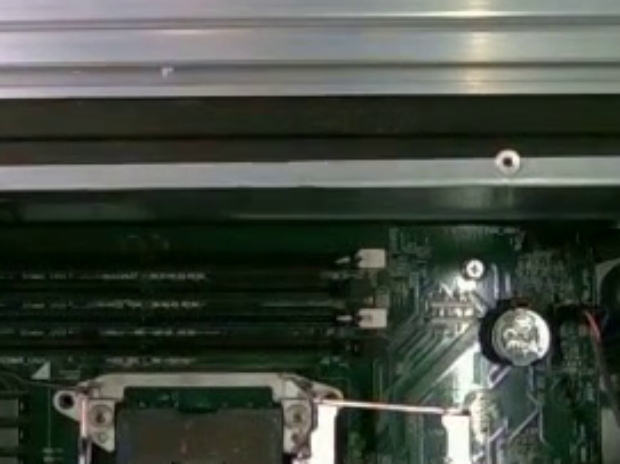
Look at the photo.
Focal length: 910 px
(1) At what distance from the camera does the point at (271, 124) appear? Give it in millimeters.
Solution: 182 millimetres, roughly.
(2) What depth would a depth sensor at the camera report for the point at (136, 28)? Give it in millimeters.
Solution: Estimated at 349 millimetres.
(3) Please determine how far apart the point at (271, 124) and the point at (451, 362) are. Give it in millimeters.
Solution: That's roughly 179 millimetres.
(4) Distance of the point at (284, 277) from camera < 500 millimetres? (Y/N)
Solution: Y
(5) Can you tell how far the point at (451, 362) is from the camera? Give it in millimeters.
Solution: Somewhere near 337 millimetres.
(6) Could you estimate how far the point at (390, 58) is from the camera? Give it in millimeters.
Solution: 361 millimetres from the camera.
